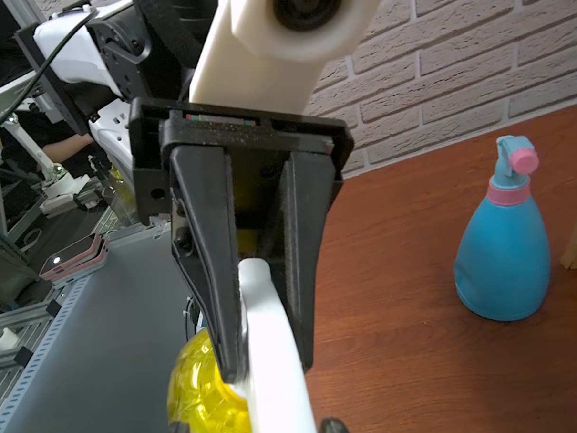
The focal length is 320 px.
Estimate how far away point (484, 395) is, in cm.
31.7
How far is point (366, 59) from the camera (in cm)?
59.2
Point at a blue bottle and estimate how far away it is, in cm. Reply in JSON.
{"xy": [504, 250], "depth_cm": 31.2}
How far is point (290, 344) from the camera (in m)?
0.097
